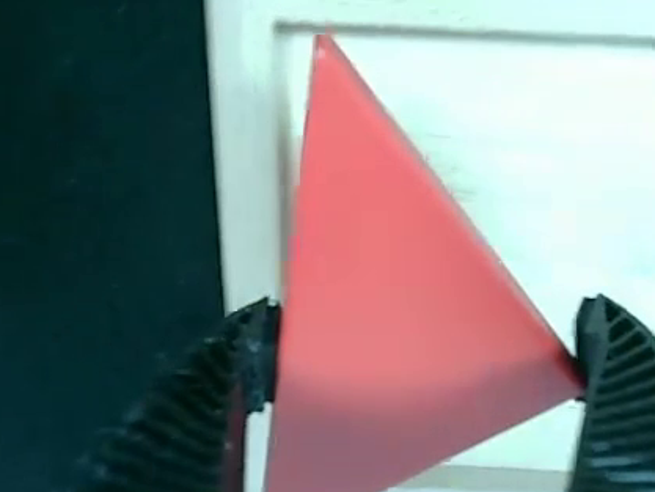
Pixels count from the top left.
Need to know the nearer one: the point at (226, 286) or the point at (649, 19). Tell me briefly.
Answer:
The point at (649, 19), I think.
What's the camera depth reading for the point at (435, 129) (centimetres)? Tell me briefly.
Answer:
I'd estimate 13.4 cm.
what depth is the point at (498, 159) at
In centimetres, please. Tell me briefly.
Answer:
I'd say 13.6 cm.
